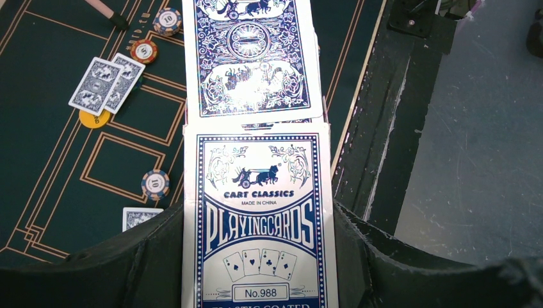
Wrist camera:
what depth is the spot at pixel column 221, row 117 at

Estimated at 4.9 inches.

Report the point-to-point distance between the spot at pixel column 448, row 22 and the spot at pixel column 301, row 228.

20.4 inches or so.

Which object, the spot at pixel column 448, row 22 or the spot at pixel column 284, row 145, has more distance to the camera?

Looks like the spot at pixel column 448, row 22.

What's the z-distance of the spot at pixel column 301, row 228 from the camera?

The depth is 4.5 inches.

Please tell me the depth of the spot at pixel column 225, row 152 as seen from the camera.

Estimated at 4.8 inches.

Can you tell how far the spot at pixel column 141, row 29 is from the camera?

Roughly 17.8 inches.

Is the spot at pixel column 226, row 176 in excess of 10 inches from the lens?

Nope

